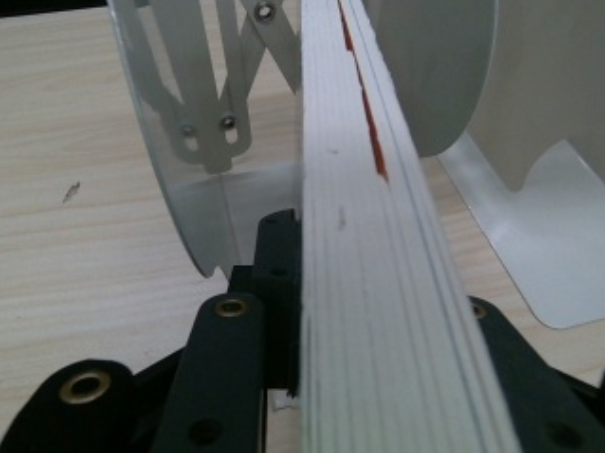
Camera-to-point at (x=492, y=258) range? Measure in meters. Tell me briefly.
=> 0.218 metres or so.
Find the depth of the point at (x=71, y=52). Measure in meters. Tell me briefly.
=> I'd say 0.319 metres.
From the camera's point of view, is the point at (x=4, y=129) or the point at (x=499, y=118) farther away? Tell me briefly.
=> I'd go with the point at (x=4, y=129).
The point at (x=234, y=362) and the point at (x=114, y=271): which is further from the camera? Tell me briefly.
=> The more distant is the point at (x=114, y=271).
